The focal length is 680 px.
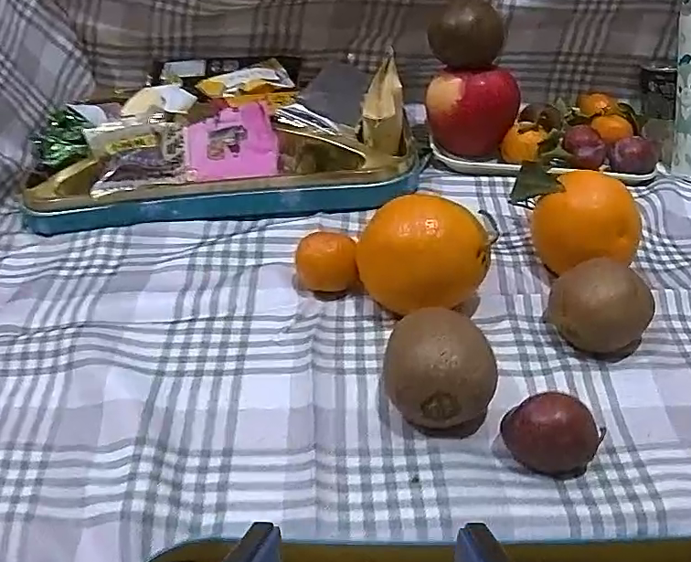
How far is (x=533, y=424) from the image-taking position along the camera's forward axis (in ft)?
0.926

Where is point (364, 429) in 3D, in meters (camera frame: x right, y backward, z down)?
(0.009, -0.320, 0.071)

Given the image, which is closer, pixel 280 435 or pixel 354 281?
pixel 280 435

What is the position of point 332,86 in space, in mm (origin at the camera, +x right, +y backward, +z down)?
(-12, -547, -161)

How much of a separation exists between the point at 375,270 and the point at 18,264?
0.871 ft

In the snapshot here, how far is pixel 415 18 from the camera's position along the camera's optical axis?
59.6cm

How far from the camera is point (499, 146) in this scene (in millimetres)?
532

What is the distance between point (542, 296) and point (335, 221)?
0.148m

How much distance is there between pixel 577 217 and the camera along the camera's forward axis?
1.244 feet

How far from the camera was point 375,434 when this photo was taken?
317 millimetres

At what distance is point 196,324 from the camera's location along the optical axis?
384 millimetres

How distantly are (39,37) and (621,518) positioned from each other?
59.9cm

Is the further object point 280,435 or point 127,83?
point 127,83

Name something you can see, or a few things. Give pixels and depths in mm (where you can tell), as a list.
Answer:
- small mandarin (324, 261): 391 mm
- white plate (473, 165): 518 mm
- gold tray (600, 553)

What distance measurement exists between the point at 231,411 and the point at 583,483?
0.174 meters

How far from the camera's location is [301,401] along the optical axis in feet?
1.103

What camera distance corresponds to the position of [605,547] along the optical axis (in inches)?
9.91

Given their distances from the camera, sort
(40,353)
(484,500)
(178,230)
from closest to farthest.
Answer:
1. (484,500)
2. (40,353)
3. (178,230)
